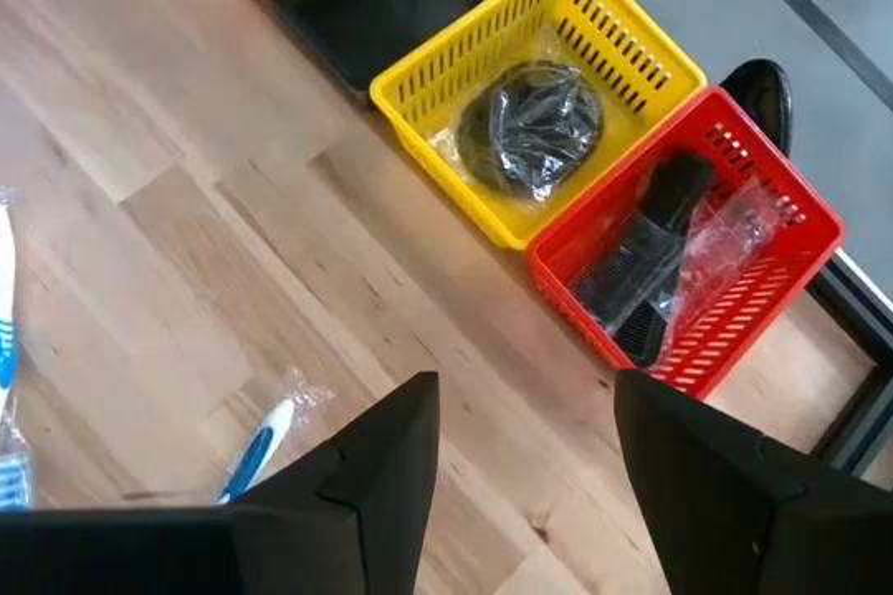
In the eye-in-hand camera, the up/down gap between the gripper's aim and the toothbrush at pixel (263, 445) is 10.8 cm down.
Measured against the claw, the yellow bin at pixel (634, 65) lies right.
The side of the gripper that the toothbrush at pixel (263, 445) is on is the left.
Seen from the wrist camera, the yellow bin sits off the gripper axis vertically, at 7.3 cm up.
